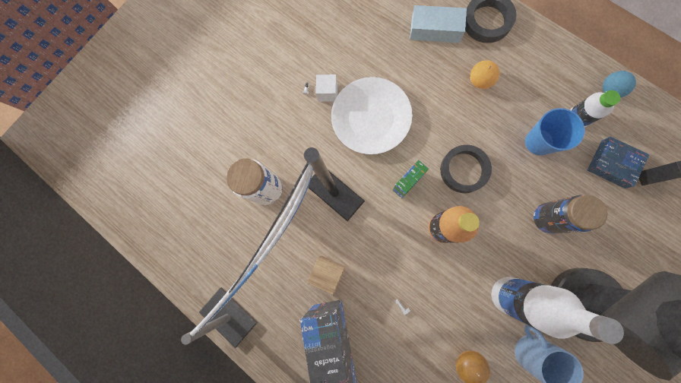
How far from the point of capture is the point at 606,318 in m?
0.429

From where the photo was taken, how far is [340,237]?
0.765 m

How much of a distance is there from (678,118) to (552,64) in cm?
28.5

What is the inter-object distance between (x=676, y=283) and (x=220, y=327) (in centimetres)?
79.8

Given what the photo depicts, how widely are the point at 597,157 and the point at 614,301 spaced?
1.035ft

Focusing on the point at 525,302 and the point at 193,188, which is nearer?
the point at 525,302

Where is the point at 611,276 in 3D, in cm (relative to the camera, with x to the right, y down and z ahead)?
(55.9, 17.5, 71.1)

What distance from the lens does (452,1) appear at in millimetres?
831

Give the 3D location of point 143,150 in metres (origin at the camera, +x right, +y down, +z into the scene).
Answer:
(-0.476, -0.100, 0.832)

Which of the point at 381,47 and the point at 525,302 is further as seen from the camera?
the point at 381,47

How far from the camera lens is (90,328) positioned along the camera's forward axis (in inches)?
21.21

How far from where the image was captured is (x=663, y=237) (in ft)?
2.346

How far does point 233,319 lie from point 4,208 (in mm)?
476

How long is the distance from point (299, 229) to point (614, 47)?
1.762 metres

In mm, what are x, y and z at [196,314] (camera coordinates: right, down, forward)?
(-318, 271, 762)

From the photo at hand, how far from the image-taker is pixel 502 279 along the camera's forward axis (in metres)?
0.719

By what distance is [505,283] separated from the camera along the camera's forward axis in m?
0.683

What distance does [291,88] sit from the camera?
82.7 cm

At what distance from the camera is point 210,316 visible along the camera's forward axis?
1.943 ft

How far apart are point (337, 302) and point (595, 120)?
653mm

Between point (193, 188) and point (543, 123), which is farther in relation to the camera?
point (193, 188)
